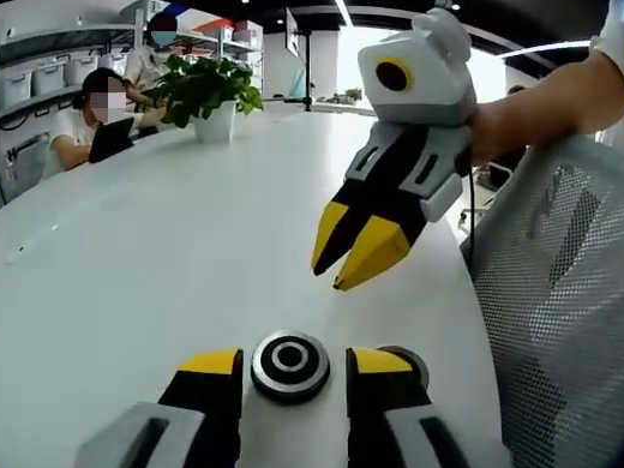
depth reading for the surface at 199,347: 14 centimetres
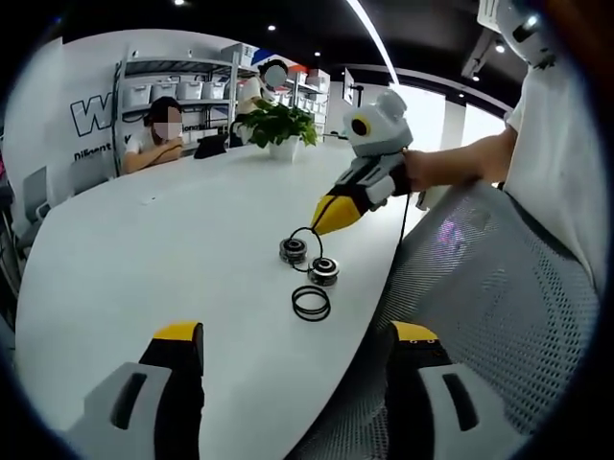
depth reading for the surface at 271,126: 83 centimetres
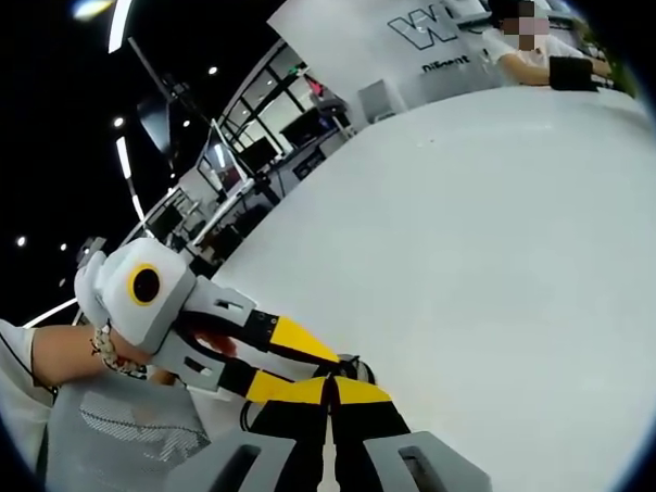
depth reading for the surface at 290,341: 14 centimetres
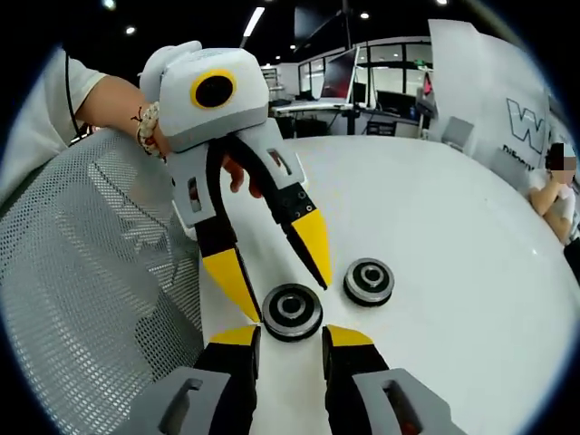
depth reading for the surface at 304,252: 12 centimetres
